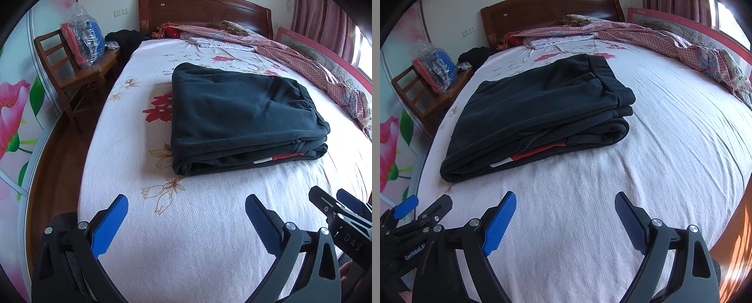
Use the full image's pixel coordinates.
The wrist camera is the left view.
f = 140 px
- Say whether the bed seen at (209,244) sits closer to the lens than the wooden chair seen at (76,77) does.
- yes
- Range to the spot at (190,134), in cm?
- Somewhere near 16.1 cm.
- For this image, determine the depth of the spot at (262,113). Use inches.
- 6.7 in or so.
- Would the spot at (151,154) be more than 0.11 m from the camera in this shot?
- yes
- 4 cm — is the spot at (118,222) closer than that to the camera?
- no
